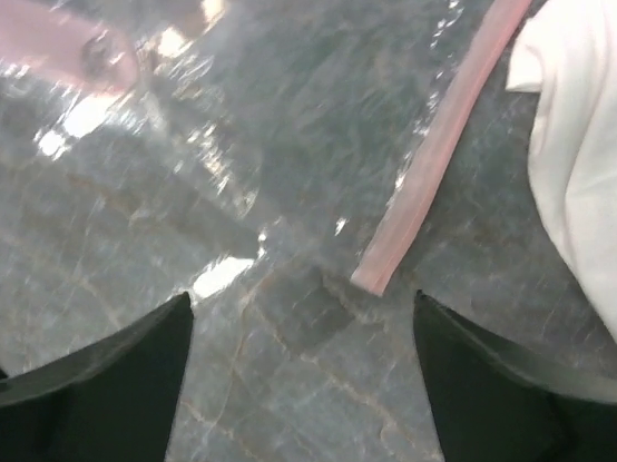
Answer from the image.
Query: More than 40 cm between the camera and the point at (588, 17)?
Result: Nope.
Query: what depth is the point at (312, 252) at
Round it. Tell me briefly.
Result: Depth: 22 cm.
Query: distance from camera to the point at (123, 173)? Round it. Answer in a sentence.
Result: It's roughly 21 cm from the lens.
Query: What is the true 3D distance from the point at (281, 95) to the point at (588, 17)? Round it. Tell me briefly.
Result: Roughly 13 cm.
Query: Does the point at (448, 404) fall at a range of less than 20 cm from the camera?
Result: Yep.
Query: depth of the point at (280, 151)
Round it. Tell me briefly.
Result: Maybe 21 cm.
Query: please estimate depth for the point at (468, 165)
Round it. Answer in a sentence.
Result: The camera is 21 cm from the point at (468, 165).
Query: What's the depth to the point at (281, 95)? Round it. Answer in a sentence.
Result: The point at (281, 95) sits about 20 cm away.
